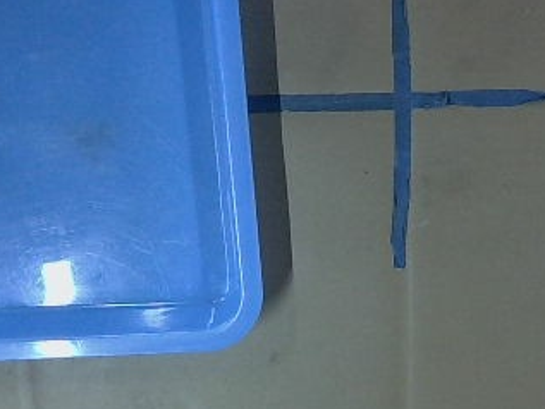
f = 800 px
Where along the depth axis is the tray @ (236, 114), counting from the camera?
17.9 inches
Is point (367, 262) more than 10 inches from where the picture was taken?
yep
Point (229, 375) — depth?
20.3 inches
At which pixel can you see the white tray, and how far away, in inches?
white tray not visible
